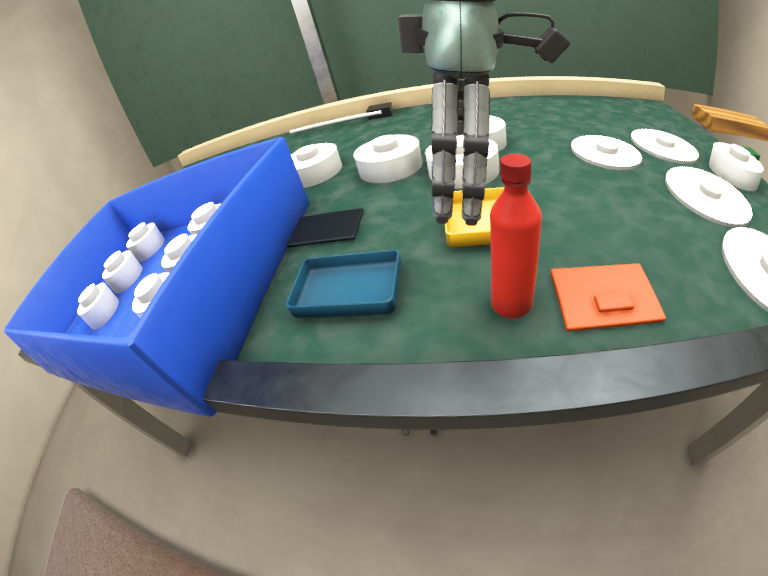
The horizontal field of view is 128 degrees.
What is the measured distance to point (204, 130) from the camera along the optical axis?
150.0cm

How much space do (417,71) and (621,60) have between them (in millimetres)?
910

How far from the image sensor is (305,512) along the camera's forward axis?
35.30 inches

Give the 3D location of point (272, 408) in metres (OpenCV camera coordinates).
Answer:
(-0.118, 0.127, 0.335)

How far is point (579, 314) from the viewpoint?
35.9 cm

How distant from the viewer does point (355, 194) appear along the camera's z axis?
26.90 inches

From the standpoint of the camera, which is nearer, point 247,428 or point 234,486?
point 234,486

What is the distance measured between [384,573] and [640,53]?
2.121 metres

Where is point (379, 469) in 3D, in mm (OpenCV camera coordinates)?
(-14, 561, 962)

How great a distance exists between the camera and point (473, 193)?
9.44 inches

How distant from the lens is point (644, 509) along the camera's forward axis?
64.2 centimetres

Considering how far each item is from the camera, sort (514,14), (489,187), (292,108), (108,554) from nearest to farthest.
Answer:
1. (514,14)
2. (489,187)
3. (108,554)
4. (292,108)

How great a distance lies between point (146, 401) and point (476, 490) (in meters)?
0.868

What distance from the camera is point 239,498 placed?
3.133 feet

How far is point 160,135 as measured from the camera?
1520 mm

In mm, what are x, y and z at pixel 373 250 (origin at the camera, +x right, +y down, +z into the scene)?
(-16, -59, 539)

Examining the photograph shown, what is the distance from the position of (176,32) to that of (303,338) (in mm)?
1681

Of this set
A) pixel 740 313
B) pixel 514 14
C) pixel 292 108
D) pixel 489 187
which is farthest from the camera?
pixel 292 108

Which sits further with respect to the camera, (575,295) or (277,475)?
(277,475)

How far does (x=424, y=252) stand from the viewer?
1.667 ft

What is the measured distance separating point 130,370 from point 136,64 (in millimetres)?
1835

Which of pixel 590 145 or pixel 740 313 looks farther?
pixel 590 145

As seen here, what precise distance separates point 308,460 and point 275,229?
82.1 centimetres
